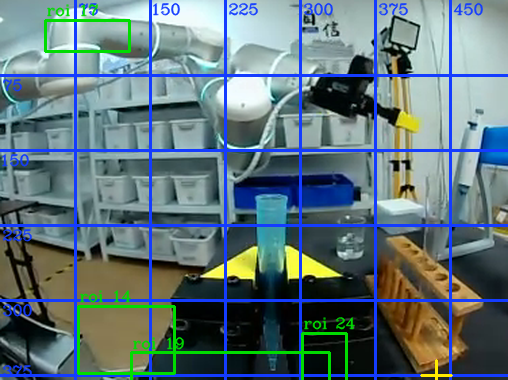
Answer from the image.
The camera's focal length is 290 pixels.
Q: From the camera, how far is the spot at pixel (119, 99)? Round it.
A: 7 ft
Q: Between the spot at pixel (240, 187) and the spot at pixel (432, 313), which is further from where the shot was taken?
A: the spot at pixel (240, 187)
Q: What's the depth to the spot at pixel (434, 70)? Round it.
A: 7 ft
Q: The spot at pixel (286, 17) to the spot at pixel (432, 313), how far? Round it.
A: 9 ft
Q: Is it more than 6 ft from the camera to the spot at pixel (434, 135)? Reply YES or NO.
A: YES
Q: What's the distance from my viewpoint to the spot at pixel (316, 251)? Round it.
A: 2 ft
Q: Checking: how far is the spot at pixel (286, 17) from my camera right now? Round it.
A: 8 ft
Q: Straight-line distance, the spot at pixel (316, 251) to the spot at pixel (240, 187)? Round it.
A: 5 ft
